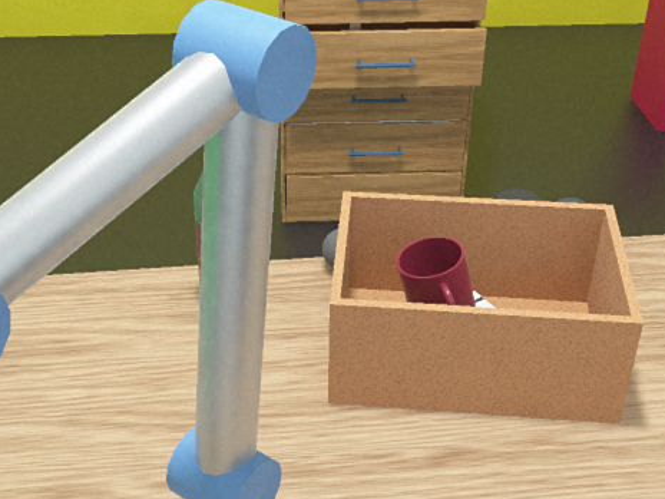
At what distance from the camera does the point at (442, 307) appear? approximately 1.32 metres
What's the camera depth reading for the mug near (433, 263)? approximately 1.46 metres
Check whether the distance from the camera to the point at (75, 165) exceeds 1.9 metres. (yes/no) no
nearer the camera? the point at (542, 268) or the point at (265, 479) the point at (265, 479)
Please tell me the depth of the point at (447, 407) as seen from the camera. approximately 1.41 metres
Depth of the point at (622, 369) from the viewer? approximately 1.35 metres
